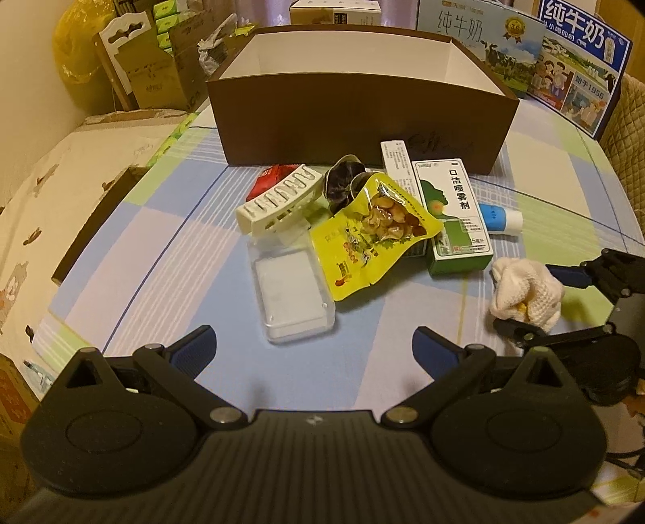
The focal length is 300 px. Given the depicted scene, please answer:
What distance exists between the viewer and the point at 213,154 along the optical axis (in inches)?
14.83

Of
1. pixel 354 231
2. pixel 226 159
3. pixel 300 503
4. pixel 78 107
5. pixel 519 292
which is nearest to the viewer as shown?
pixel 300 503

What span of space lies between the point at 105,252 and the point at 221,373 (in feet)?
0.677

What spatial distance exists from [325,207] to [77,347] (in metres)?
0.298

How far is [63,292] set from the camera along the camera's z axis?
25.5 centimetres

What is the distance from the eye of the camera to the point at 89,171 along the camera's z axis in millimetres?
866

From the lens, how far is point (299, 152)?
1.105ft

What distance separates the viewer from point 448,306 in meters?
0.242

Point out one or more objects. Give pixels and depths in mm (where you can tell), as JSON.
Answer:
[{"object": "yellow snack pouch", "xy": [371, 234], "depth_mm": 241}, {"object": "white ribbed clip", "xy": [278, 200], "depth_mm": 261}, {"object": "clear plastic case", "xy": [292, 294]}, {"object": "blue tube", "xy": [500, 218], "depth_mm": 268}, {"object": "large brown box", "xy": [363, 121], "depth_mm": 295}]

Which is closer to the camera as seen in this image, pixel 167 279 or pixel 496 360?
pixel 496 360

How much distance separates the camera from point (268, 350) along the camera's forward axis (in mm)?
226

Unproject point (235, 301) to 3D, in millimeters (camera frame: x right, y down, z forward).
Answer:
(-69, 39, 251)

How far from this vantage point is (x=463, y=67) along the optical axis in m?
0.362

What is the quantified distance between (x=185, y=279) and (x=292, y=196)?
0.127m

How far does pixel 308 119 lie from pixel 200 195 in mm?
151

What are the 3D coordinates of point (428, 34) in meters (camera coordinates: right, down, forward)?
(0.191, -0.375, 0.379)

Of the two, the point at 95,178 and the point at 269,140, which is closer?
the point at 269,140

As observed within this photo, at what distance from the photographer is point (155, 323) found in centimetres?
23.9
